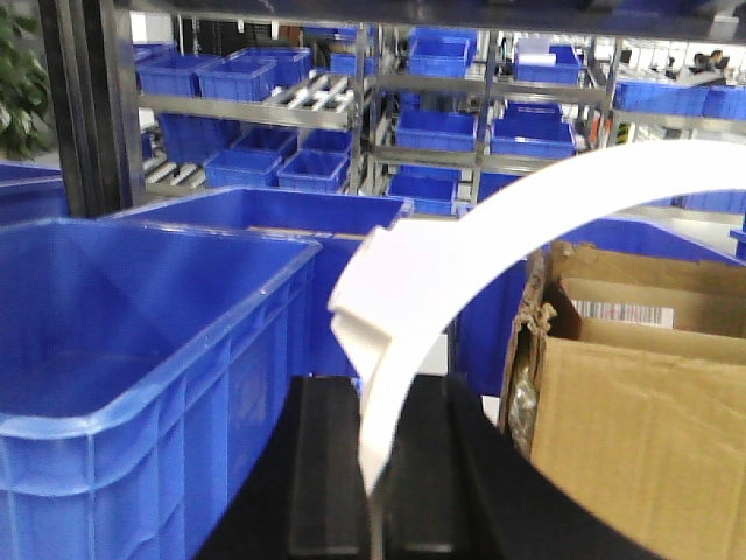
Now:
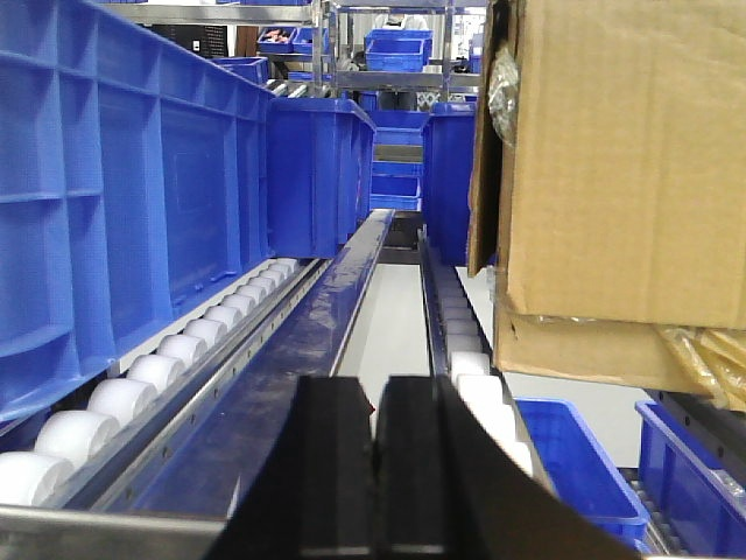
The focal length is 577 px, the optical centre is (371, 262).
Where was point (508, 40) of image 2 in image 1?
[529, 363]
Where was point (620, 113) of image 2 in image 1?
[623, 453]
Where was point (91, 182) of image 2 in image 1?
[175, 494]
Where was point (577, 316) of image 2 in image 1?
out of view
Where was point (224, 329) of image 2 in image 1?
hidden
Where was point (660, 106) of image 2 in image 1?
[658, 453]
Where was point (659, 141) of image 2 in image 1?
[656, 479]
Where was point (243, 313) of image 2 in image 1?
hidden
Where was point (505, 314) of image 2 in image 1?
out of view
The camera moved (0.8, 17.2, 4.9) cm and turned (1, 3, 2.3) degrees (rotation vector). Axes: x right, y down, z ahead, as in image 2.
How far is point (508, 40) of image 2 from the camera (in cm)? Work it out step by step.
Same point in image 1: (529, 363)
Lens distortion: small
With the camera's turn undone = (529, 363) rotated by (-1, -3, -2.3) degrees = (501, 366)
Disparity in y = 366 − 40 = 326 px
Pixels from centre = 366 − 262 = 104 px
Depth = (focal length × move down − pixels from centre × move ahead) / disparity = (577 × 17.2 − 104 × 4.9) / 326 = (9924.4 − 509.6) / 326 = 9414.8 / 326 = 28.9 cm
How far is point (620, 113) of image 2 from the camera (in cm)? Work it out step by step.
Same point in image 1: (623, 453)
Lens distortion: small
With the camera's turn undone = (623, 453) rotated by (-1, -3, -2.3) degrees = (597, 450)
Disparity in y = 450 − 113 = 337 px
Pixels from centre = 450 − 262 = 188 px
Depth = (focal length × move down − pixels from centre × move ahead) / disparity = (577 × 17.2 − 188 × 4.9) / 337 = (9924.4 − 921.2) / 337 = 9003.2 / 337 = 26.7 cm
